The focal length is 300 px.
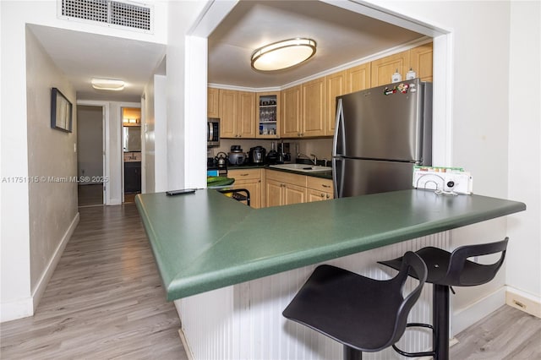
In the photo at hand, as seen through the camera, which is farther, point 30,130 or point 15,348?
point 30,130

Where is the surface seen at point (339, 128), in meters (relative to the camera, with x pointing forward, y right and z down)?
(2.84, 0.65, -0.48)

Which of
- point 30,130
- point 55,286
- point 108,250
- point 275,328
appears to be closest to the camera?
point 275,328

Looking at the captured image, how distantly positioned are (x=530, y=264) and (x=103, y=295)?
133 inches

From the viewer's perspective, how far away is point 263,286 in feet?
3.36

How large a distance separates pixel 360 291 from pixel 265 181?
11.8 feet

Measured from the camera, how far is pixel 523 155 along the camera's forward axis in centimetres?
222

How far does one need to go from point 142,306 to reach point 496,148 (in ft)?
9.50

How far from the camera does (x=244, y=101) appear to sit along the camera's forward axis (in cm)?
464

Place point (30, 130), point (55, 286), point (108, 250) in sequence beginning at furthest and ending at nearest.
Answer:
point (108, 250)
point (55, 286)
point (30, 130)

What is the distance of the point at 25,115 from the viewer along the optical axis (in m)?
2.10

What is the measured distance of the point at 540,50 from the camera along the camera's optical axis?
2123 millimetres

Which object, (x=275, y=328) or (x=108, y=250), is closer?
(x=275, y=328)

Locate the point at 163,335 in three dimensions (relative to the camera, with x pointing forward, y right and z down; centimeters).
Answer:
(196, -70, 102)

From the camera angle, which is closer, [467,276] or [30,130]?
[467,276]

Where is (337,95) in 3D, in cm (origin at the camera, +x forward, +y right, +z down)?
(350, 78, -99)

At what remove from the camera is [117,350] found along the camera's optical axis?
5.96ft

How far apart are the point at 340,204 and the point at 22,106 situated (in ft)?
7.37

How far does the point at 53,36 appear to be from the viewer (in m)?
2.34

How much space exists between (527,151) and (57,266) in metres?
4.25

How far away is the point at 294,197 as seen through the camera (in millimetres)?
3852

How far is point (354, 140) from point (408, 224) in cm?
174

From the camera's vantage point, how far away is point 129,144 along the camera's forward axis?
727 centimetres
